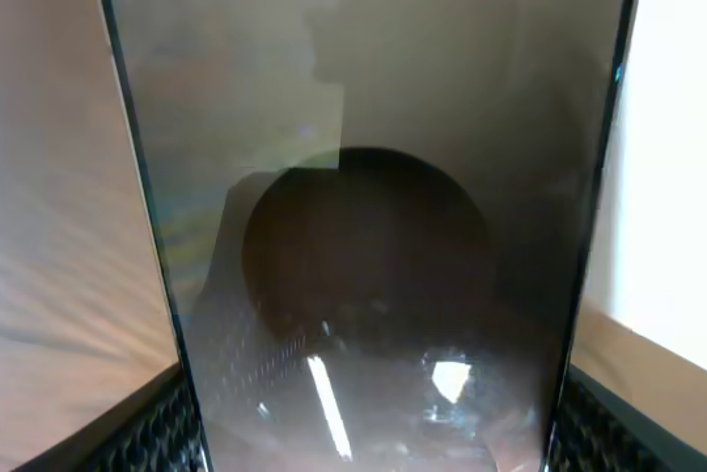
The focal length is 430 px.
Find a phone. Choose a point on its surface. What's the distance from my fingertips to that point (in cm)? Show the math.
Where the fingertips would meet: at (379, 387), depth: about 9.5 cm
Phone: at (371, 133), depth: about 7.6 cm
Forward = object depth - fingertip depth = 7.6 - 9.5 = -1.9 cm
Right of the fingertips: about -0.1 cm
Down from the fingertips: about -5.2 cm
Straight-line distance = sqrt(forward^2 + right^2 + down^2) = sqrt((-1.9)^2 + (-0.1)^2 + (-5.2)^2) = 5.5 cm
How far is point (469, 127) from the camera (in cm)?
7.5
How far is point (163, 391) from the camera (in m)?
0.074
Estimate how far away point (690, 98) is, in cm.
44.3
